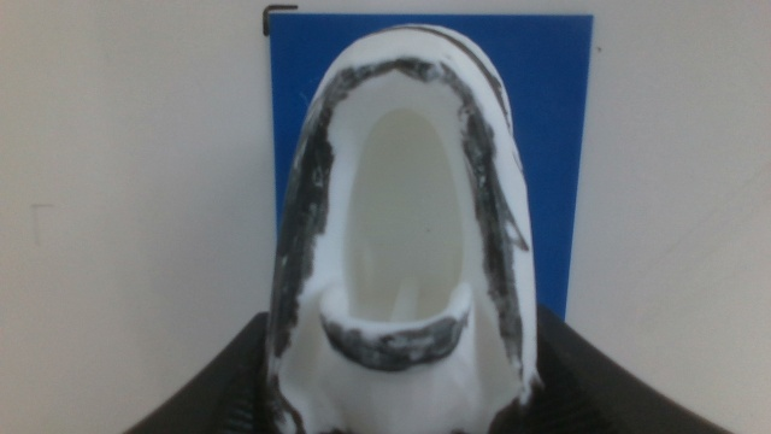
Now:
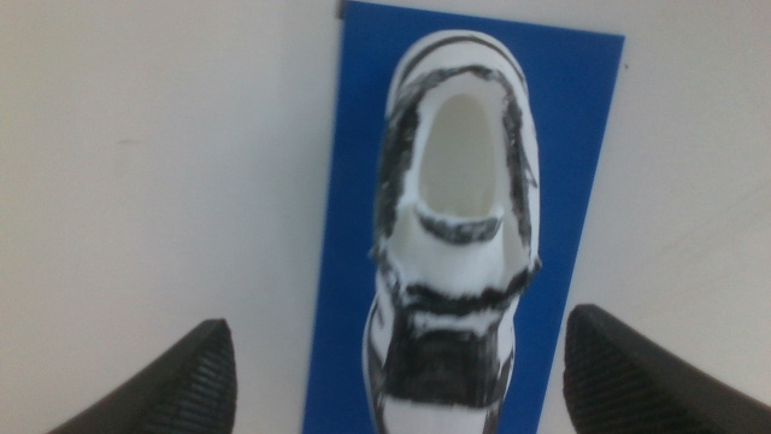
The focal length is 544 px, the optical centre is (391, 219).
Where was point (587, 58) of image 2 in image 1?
[553, 46]
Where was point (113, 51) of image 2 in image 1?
[7, 108]
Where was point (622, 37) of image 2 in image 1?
[590, 17]
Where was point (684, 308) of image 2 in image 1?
[699, 312]
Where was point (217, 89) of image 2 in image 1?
[133, 136]
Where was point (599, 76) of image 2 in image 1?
[569, 65]
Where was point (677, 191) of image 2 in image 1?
[675, 183]
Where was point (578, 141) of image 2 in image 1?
[556, 142]
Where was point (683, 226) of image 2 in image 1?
[687, 222]
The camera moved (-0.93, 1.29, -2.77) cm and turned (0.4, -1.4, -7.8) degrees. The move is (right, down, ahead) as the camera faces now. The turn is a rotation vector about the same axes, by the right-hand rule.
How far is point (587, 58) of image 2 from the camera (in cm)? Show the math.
Same point in image 1: (553, 46)
Lens distortion: small
Without the rotation = (553, 46) rotated by (-0.4, 1.4, 7.8) degrees = (589, 73)
Disparity in y = 73 − 58 = 15 px
Pixels from centre = 73 − 219 = -146 px
Depth = (focal length × move down − pixels from centre × move ahead) / disparity = (544 × 1.29 − (-146) × (-2.77)) / 15 = (701.76 − 404.42) / 15 = 297.34 / 15 = 19.8 cm
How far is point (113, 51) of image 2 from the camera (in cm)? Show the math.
Same point in image 1: (7, 108)
Lens distortion: small
Without the rotation = (7, 108) rotated by (-0.4, 1.4, 7.8) degrees = (45, 64)
Disparity in x = 45 − 113 = -68 px
Pixels from centre = 45 − 391 = -346 px
Depth = (focal length × move right − pixels from centre × move ahead) / disparity = (544 × (-0.93) − (-346) × (-2.77)) / (-68) = (-505.92 − 958.42) / (-68) = -1464.34 / (-68) = 21.5 cm
